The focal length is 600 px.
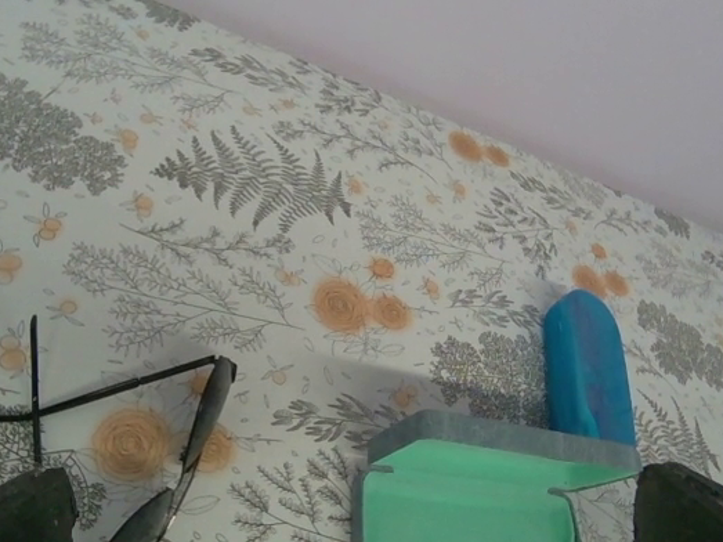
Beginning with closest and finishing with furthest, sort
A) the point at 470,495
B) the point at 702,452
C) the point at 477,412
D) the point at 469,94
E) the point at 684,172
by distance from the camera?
the point at 470,495
the point at 477,412
the point at 702,452
the point at 469,94
the point at 684,172

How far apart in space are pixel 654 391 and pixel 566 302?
0.131m

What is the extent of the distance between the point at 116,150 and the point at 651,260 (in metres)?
0.549

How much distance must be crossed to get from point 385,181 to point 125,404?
0.966 feet

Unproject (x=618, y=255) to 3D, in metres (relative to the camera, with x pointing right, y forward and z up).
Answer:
(0.268, 0.635, 0.016)

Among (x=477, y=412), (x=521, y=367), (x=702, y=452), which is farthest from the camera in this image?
(x=702, y=452)

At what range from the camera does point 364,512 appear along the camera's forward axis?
34.3cm

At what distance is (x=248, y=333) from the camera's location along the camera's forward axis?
383 mm

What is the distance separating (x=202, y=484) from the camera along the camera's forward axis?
32.0 centimetres

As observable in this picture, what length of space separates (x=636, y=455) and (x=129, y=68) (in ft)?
1.476

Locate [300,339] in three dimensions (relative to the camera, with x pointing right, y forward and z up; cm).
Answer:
(-4.1, 39.9, -4.6)

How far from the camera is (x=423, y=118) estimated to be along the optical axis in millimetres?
606

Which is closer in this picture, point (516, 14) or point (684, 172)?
point (516, 14)

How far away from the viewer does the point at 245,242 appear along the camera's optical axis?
16.61 inches

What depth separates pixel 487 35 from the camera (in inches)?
21.78

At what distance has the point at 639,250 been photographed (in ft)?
2.161

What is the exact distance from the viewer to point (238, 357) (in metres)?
0.372

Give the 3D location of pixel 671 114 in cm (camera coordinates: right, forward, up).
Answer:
(31.9, 62.8, 16.1)

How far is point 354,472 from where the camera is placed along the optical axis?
1.198 feet

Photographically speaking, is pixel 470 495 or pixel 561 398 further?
pixel 561 398

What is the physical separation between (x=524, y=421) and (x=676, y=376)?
0.685 feet

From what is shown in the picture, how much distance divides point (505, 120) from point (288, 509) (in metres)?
0.462

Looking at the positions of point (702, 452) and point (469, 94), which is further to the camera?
point (469, 94)
